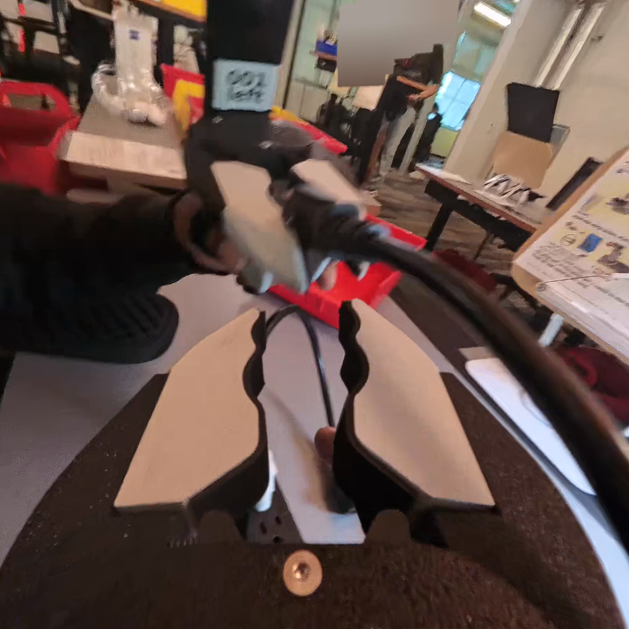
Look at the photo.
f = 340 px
**Can you estimate how far the point at [419, 461] is from the point at [460, 440] (inches)? Digits only.**
0.4

**I need the actual distance from the point at [191, 231] to the point at [84, 165], not the on-screen one. Use inches. Digits only.**
23.2

**Order the point at [84, 165] and the point at [460, 440] by distance to the camera: which is closest?**
point at [460, 440]

**How far is the point at [64, 321] from where the picture was taken (inches)? Digits only.**
14.8

